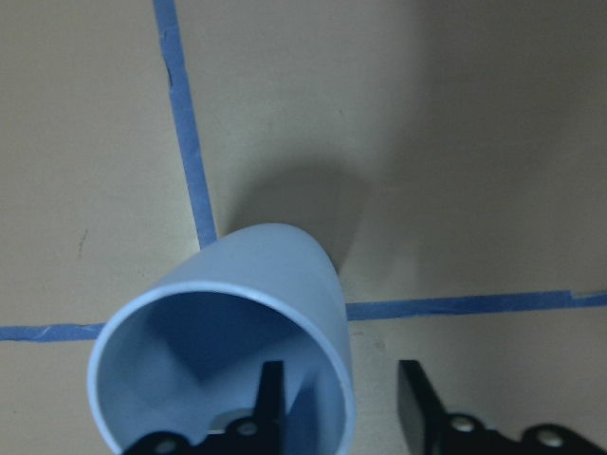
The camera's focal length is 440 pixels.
Looking at this photo, would you say the spot at pixel (528, 421) is nearer to the camera than the spot at pixel (414, 385)? True or false?
False.
Determine the distance from the spot at pixel (393, 132) to the spot at pixel (271, 121).
Roughly 57 mm.
What's the distance between the spot at pixel (226, 300) and the spot at pixel (69, 72)?
Roughly 134 mm.
depth from camera for the spot at pixel (226, 300)
Roughly 220 mm.
I need the actual distance from the spot at pixel (528, 421) to the spot at pixel (86, 29), not the on-screen one.
Roughly 299 mm.
How far back from the lens is the spot at pixel (69, 72)?
Roughly 210 mm.
Depth of the spot at pixel (271, 121) from the viewer?
Roughly 207 mm.
